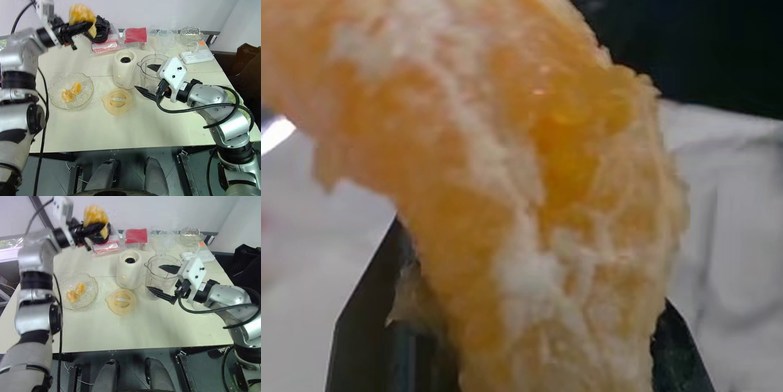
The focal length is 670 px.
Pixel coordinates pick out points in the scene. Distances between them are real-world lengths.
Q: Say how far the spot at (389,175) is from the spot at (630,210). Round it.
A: 2 centimetres
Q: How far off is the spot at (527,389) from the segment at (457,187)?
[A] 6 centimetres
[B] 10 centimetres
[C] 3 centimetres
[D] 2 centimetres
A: [D] 2 centimetres
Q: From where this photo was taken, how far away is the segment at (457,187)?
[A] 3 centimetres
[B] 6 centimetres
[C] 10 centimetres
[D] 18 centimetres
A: [B] 6 centimetres
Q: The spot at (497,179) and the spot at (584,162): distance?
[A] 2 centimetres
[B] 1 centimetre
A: [B] 1 centimetre
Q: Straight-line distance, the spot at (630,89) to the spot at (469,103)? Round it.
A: 2 centimetres
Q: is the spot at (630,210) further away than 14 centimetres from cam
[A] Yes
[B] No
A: [B] No
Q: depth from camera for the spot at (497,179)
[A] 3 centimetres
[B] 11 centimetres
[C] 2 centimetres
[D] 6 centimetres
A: [D] 6 centimetres
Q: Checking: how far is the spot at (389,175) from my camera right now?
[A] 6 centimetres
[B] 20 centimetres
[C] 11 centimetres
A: [A] 6 centimetres
